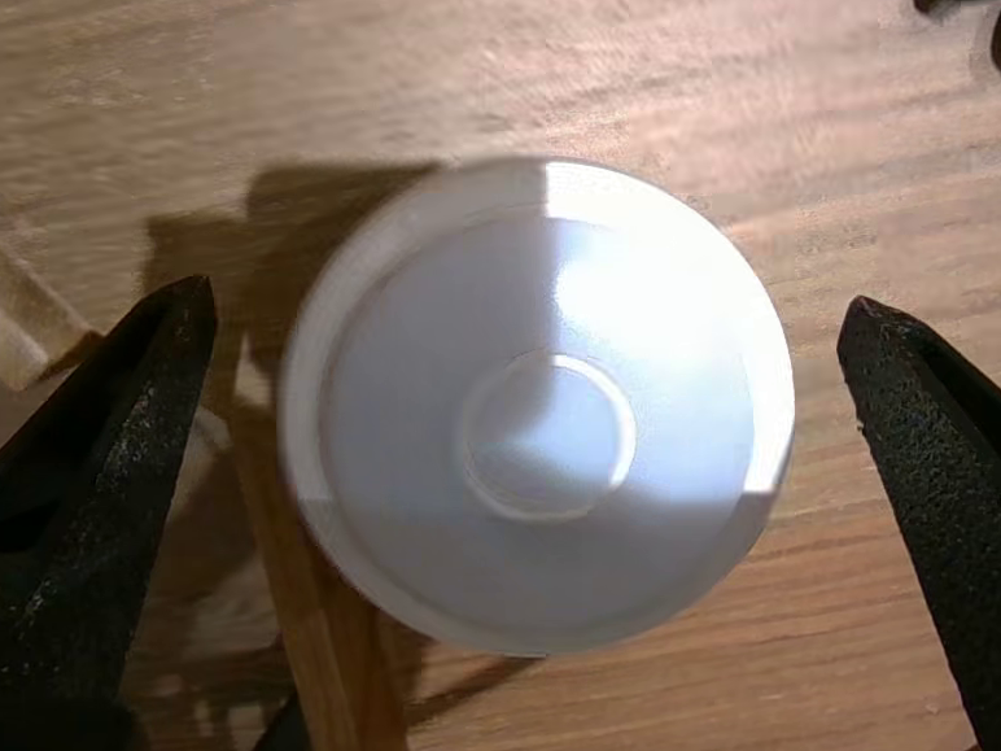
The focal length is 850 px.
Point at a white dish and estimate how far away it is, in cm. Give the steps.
Pixel: (541, 407)
Opposite edges: (289, 345), (785, 469)
Span in pixels = √((785 − 289)² + (469 − 345)²) = 511 px
Real span ≈ 7.5 cm
Depth = focal length × real span / span in pixels = 850 × 7.5 / 511 = 12.5 cm
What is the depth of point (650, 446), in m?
0.121
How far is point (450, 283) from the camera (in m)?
0.120
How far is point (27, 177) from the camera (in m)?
0.183
